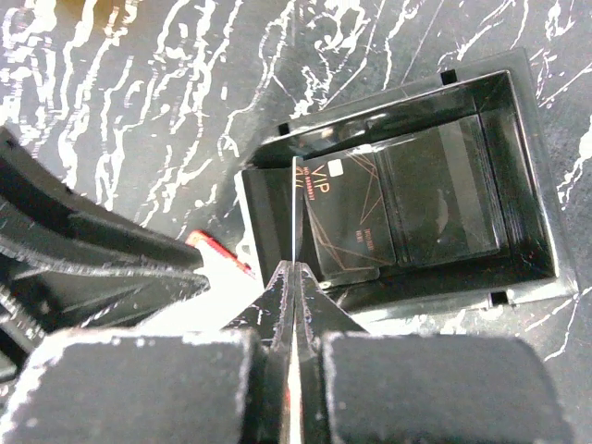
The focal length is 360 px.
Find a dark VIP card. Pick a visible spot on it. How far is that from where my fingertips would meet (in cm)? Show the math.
Where the fingertips would meet: at (295, 273), depth ≈ 14.9 cm
Dark VIP card: at (339, 182), depth ≈ 25.8 cm
Forward = object depth - fingertip depth = 25.8 - 14.9 = 10.9 cm
Right of the fingertips ≈ 3.0 cm
Down from the fingertips ≈ -5.0 cm
Distance = √(forward² + right² + down²) = √(10.9² + 3.0² + (-5.0)²) = 12.4 cm
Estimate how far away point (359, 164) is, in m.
0.253
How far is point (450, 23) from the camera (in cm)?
24.6
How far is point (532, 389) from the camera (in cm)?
3.1
